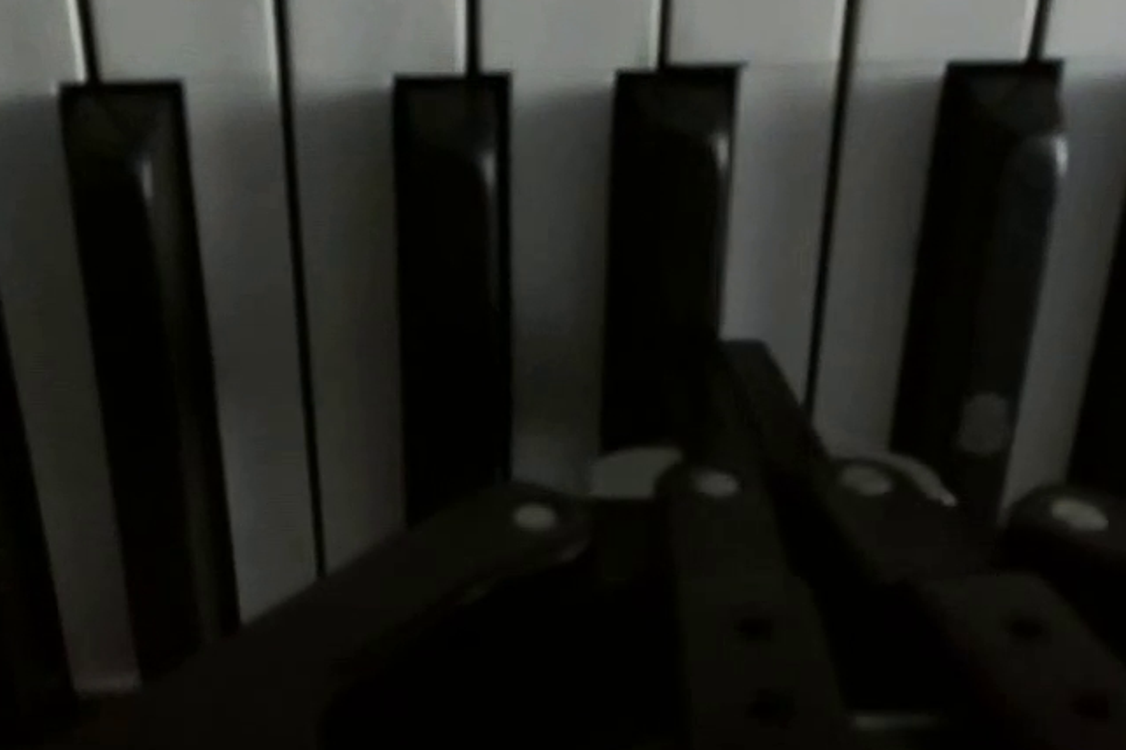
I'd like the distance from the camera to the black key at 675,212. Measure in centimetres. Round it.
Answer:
16 cm
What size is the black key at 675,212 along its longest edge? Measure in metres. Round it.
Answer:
0.05 m
